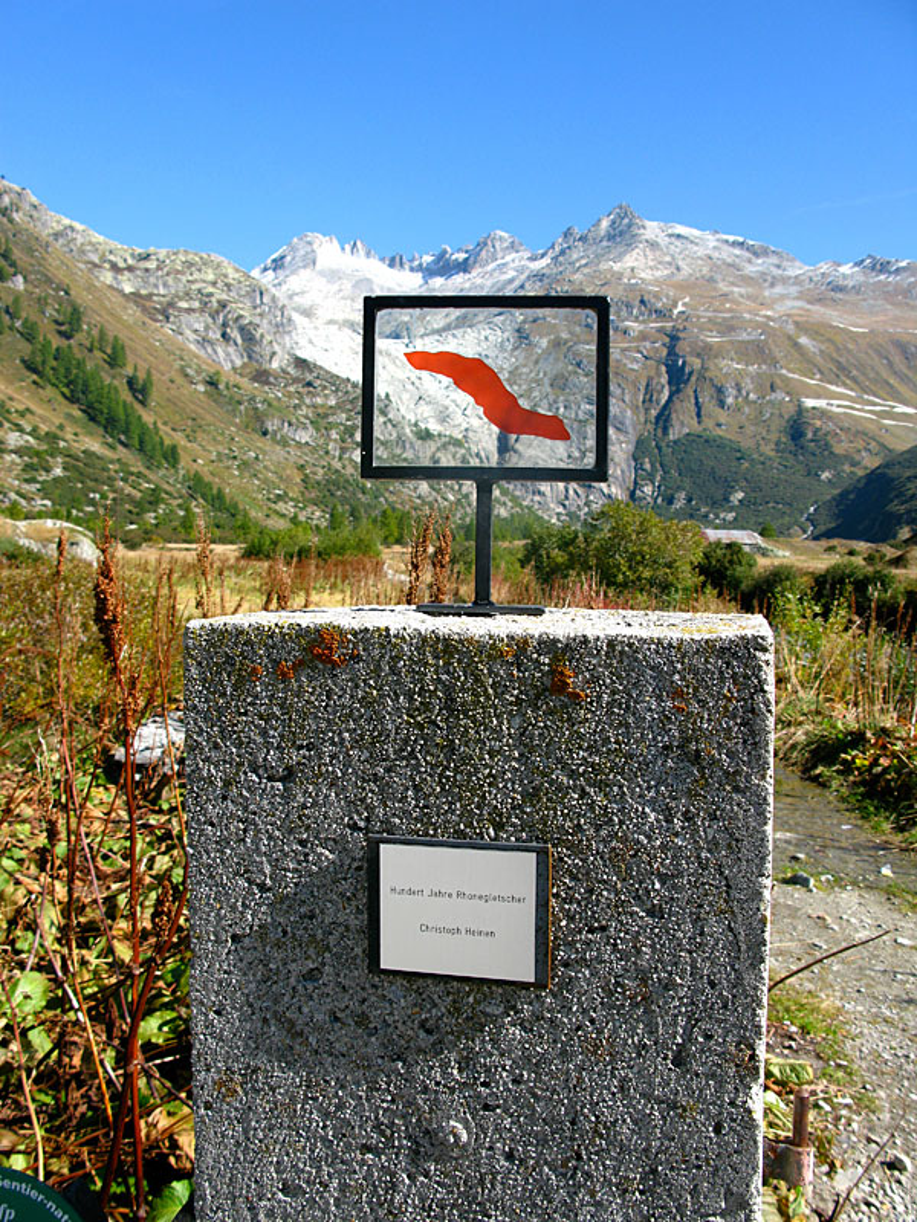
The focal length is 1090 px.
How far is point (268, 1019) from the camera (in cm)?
90.8
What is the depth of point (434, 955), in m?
0.88
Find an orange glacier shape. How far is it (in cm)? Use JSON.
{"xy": [491, 394], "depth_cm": 100.8}
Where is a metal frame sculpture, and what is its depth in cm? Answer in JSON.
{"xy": [492, 413], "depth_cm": 100.2}
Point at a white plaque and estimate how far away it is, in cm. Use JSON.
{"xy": [460, 909], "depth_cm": 87.9}
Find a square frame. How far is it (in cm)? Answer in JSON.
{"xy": [488, 471], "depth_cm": 99.9}
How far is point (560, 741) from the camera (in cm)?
86.0
